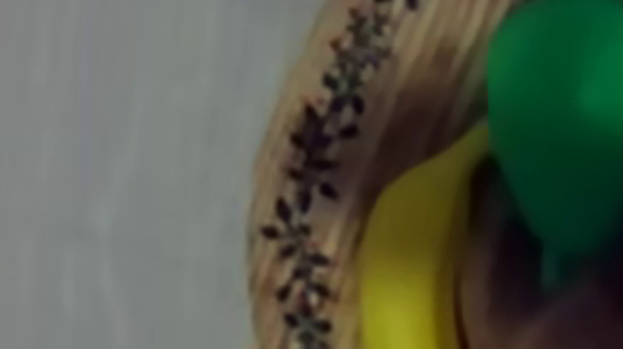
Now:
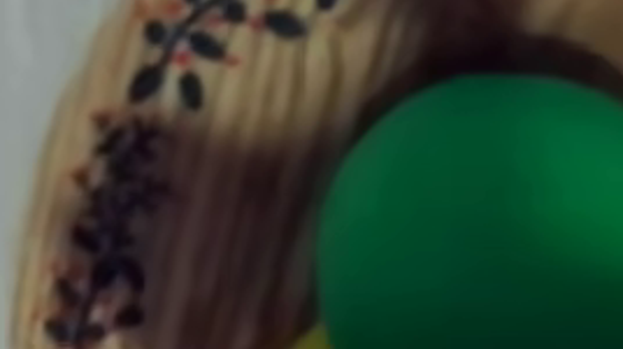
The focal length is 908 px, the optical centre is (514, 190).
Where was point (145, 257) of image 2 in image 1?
[367, 95]
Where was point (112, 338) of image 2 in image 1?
[335, 145]
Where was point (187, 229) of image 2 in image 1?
[396, 77]
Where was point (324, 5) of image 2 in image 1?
out of view
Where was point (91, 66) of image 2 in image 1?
out of view
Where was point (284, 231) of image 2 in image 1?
[454, 81]
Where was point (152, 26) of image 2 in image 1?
out of view
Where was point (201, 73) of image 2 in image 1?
out of view
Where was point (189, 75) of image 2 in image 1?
out of view
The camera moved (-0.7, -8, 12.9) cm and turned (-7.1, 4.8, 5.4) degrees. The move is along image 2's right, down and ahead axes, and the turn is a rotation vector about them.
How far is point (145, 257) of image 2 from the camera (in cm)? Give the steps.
Same point in image 1: (367, 95)
Lens distortion: too large to triangulate
Estimated depth ≈ 17.3 cm
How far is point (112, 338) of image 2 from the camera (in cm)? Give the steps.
Same point in image 1: (335, 145)
Lens distortion: too large to triangulate
Estimated depth ≈ 17.8 cm
